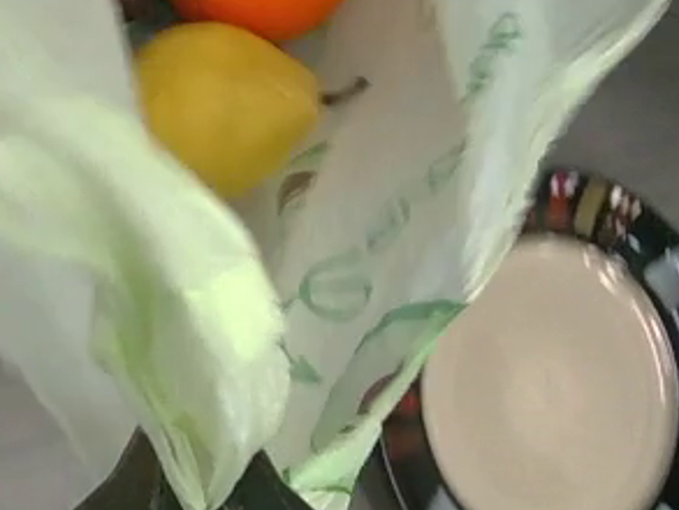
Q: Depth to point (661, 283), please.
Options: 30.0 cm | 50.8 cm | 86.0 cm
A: 50.8 cm
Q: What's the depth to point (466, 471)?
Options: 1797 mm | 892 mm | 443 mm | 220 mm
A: 443 mm
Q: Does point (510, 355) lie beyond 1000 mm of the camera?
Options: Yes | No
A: No
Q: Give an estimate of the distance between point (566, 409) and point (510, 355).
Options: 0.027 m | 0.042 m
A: 0.042 m
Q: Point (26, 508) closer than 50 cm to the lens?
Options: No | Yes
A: Yes
